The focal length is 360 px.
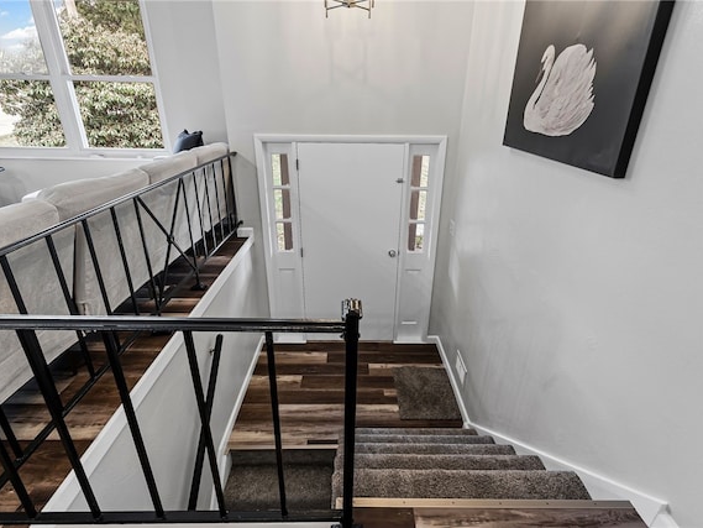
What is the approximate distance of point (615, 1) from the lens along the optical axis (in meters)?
1.19

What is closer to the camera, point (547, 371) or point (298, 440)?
point (547, 371)

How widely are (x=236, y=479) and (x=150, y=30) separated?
4.25 m

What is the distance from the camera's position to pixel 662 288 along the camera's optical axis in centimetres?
106

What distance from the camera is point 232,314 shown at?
10.2ft

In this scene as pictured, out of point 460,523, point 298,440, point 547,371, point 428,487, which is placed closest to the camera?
point 460,523

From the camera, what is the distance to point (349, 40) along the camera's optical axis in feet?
9.56

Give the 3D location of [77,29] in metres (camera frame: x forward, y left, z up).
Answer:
(3.76, 2.85, 2.44)

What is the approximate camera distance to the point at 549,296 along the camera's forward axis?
5.55ft

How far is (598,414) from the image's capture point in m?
1.35

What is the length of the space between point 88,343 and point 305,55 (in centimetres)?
257

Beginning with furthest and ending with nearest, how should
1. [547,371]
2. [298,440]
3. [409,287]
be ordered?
[409,287] > [298,440] > [547,371]

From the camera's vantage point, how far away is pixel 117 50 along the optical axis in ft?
12.5

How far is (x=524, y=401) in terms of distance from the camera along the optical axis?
1.95 m

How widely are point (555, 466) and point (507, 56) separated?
2251mm

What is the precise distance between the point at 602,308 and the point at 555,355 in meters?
0.40

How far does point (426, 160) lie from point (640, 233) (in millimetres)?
2376

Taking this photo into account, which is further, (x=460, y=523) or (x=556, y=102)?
(x=556, y=102)

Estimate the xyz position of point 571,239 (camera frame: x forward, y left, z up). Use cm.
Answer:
(152, -92, 10)

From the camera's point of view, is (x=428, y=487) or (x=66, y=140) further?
(x=66, y=140)

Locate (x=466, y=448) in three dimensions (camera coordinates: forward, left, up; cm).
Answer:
(208, -66, -105)

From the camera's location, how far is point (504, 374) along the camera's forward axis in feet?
7.21

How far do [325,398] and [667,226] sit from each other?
285cm
